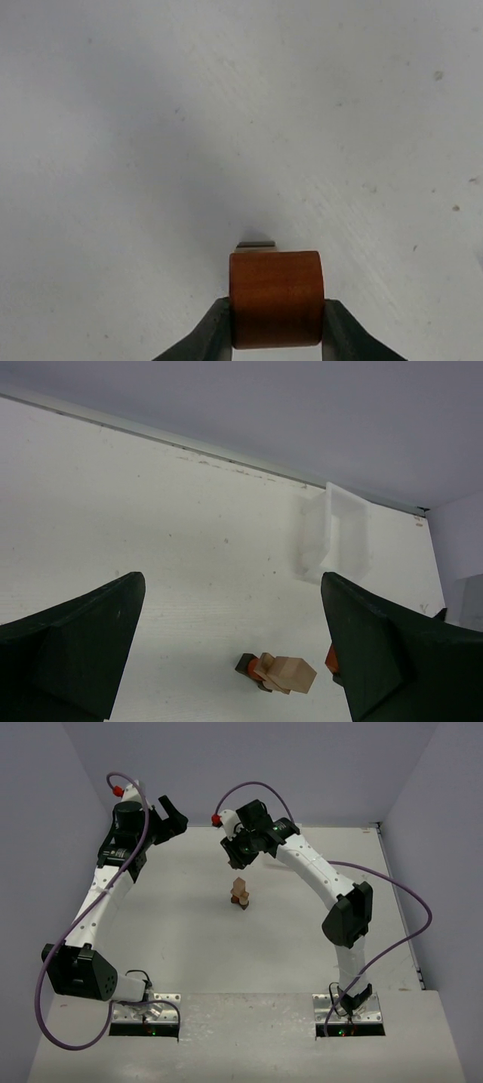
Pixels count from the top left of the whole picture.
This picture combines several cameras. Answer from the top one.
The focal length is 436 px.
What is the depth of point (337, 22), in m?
0.341
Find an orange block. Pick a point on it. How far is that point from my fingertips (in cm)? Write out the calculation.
Where the fingertips would meet: pixel (281, 297), depth ≈ 14.9 cm
Orange block: pixel (275, 282), depth ≈ 14.2 cm
Forward = object depth - fingertip depth = 14.2 - 14.9 = -0.7 cm
Right of the fingertips ≈ -0.2 cm
Down from the fingertips ≈ -0.6 cm
Distance = √(forward² + right² + down²) = √((-0.7)² + (-0.2)² + (-0.6)²) = 0.9 cm
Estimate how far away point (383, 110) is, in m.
0.348
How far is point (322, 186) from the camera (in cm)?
35.4
